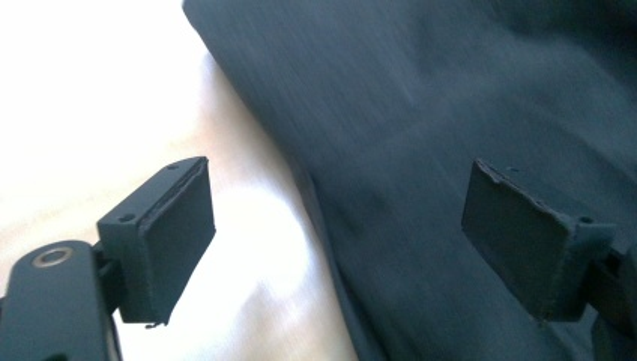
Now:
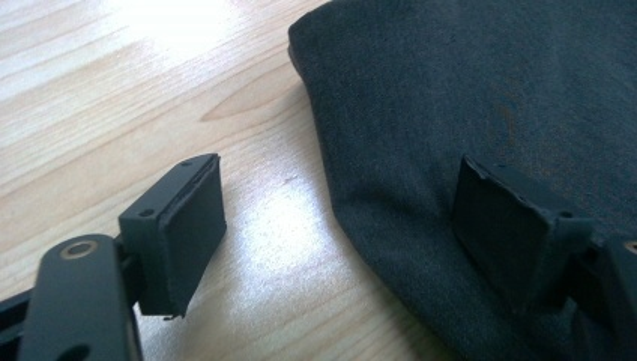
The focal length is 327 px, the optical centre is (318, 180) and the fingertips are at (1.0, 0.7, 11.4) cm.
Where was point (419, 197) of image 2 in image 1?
[269, 93]
